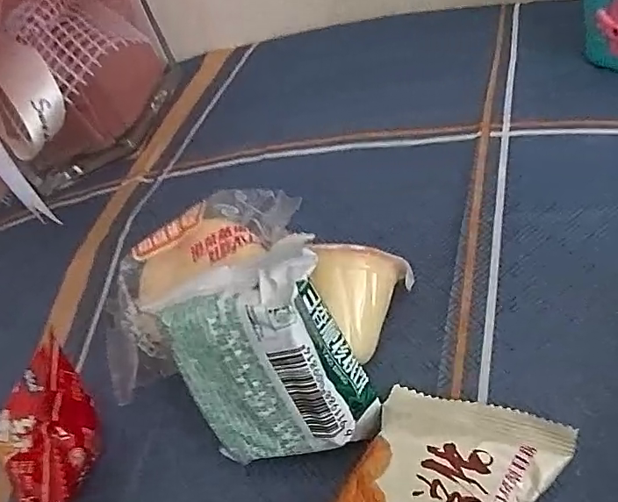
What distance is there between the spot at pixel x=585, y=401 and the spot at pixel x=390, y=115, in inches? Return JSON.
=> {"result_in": 7.4}
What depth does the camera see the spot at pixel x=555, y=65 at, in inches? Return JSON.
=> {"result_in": 10.9}
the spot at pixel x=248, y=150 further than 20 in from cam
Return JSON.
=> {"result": false}
